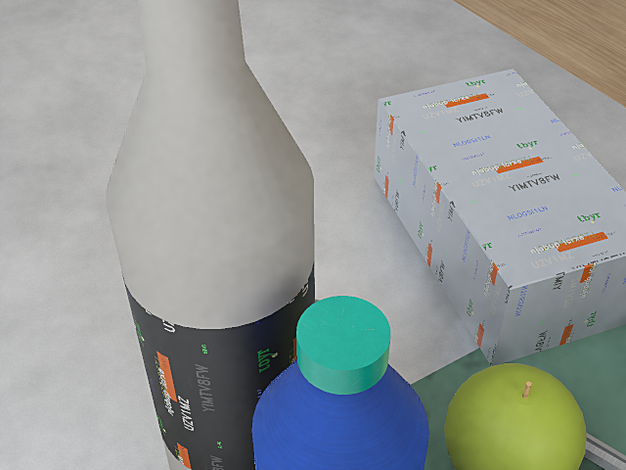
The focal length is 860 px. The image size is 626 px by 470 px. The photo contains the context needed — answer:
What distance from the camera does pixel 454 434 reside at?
15.94 inches

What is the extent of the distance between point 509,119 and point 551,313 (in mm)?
132

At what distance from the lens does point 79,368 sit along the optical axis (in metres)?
0.483

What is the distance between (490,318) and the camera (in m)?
0.466

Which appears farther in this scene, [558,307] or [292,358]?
[558,307]

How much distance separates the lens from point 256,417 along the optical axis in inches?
12.19

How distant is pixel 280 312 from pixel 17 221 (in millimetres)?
310

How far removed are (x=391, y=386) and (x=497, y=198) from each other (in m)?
0.219

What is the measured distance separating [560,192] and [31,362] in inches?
12.41

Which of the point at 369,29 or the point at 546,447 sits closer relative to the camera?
the point at 546,447

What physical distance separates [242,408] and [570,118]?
0.399 meters

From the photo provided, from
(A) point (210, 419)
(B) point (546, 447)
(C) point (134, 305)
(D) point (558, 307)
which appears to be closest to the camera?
(C) point (134, 305)

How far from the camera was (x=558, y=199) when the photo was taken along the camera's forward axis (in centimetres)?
48.0

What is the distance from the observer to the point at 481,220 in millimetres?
468

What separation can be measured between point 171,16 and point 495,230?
0.868 ft

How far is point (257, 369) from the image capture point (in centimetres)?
33.5

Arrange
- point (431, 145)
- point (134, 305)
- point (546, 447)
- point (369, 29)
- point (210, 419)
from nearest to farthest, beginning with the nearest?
point (134, 305)
point (210, 419)
point (546, 447)
point (431, 145)
point (369, 29)

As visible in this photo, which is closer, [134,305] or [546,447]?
[134,305]

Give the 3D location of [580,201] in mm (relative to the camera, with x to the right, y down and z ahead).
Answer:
(150, -19, 479)

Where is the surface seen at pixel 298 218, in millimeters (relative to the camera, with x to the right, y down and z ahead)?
(-5, -6, 299)

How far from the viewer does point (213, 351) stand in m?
0.321

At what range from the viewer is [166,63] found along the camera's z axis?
0.848 ft

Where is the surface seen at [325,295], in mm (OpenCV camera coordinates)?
(7, 37, 520)
